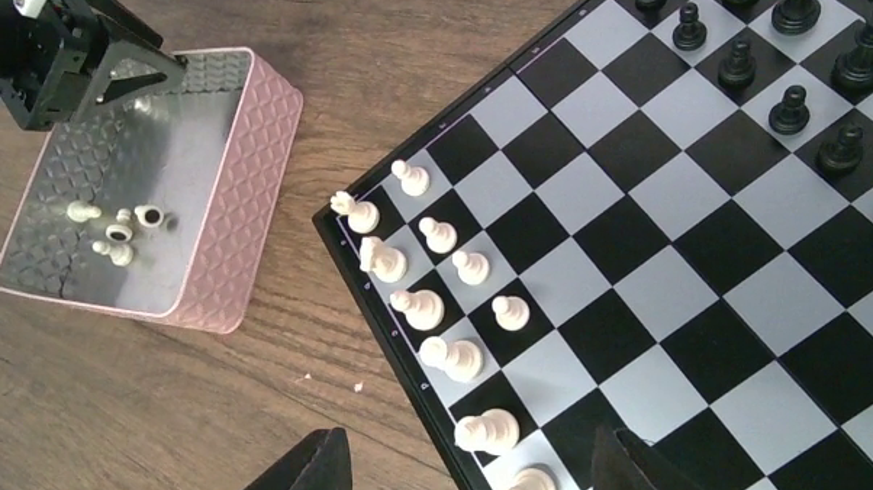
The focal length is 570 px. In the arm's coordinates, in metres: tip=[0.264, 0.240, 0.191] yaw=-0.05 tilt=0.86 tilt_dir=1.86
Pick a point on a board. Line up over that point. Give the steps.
Board: at (682, 274)
Where the gripper would land: (605, 467)
Offset right in the image ≈ 0.039 m
Offset up in the image ≈ 0.079 m
Image right, in the arm's axes = (cos(yaw), sin(yaw)) = (cos(-0.05), sin(-0.05)) = (0.999, -0.050)
Image up, in the arm's axes = (-sin(yaw), cos(yaw)) = (0.050, 0.999)
Move = offset right × image right + offset up × image up = 0.039 × (0.999, -0.050) + 0.079 × (0.050, 0.999) = (0.043, 0.077) m
New position = tip + move = (0.264, 0.240) + (0.043, 0.077) = (0.307, 0.317) m
Length of the move = √(0.043² + 0.077²) = 0.088 m
Lined up to begin with (within 0.02 m)? 0.088 ≥ 0.02, so no
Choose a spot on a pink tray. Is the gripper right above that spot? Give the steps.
Pink tray: at (240, 202)
Where the gripper would land: (605, 467)
Offset right in the image ≈ -0.199 m
Offset up in the image ≈ 0.146 m
Image right, in the arm's axes = (cos(yaw), sin(yaw)) = (cos(-0.05), sin(-0.05)) = (0.999, -0.050)
Image up, in the arm's axes = (-sin(yaw), cos(yaw)) = (0.050, 0.999)
Move = offset right × image right + offset up × image up = -0.199 × (0.999, -0.050) + 0.146 × (0.050, 0.999) = (-0.192, 0.156) m
New position = tip + move = (0.264, 0.240) + (-0.192, 0.156) = (0.072, 0.396) m
Length of the move = √((-0.192)² + 0.156²) = 0.247 m
Lined up (within 0.02 m)? 0.247 ≥ 0.02, so no
